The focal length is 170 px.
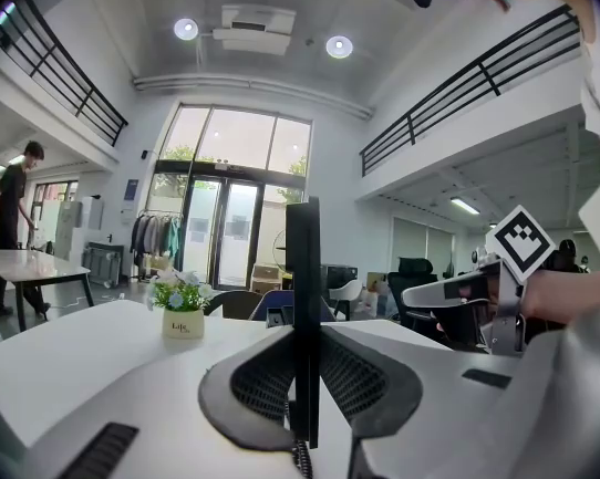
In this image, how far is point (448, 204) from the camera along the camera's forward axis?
128.74 inches

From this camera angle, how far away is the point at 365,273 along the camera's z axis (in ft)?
12.086

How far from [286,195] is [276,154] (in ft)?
3.433

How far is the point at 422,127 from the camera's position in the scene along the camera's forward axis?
7.019 feet

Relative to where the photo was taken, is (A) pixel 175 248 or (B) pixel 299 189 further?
(B) pixel 299 189

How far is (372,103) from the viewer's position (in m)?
3.401

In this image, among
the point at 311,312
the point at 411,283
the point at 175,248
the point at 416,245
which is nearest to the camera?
the point at 311,312

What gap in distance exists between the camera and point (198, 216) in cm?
328.5

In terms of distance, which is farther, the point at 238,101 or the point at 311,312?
the point at 238,101

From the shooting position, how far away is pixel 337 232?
3.599m

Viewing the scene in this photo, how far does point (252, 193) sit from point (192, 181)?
1405 mm

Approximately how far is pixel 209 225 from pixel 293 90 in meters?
3.719

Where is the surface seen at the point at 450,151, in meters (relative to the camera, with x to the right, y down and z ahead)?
(1.890, -1.147, 1.539)

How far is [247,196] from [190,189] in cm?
128.3

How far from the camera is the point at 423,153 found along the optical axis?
1964 millimetres

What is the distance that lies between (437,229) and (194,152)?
722.6cm

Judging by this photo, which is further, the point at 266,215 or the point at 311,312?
the point at 266,215

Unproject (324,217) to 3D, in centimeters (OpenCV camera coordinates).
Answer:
(53.5, -48.1, 356.0)

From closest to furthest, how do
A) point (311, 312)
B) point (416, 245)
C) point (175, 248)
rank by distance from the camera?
point (311, 312) < point (175, 248) < point (416, 245)

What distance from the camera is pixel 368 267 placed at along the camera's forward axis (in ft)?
12.165

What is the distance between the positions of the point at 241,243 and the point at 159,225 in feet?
5.446

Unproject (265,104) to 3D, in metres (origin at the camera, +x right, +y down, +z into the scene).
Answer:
(-0.891, -3.386, 3.512)

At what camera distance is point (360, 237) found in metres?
3.717
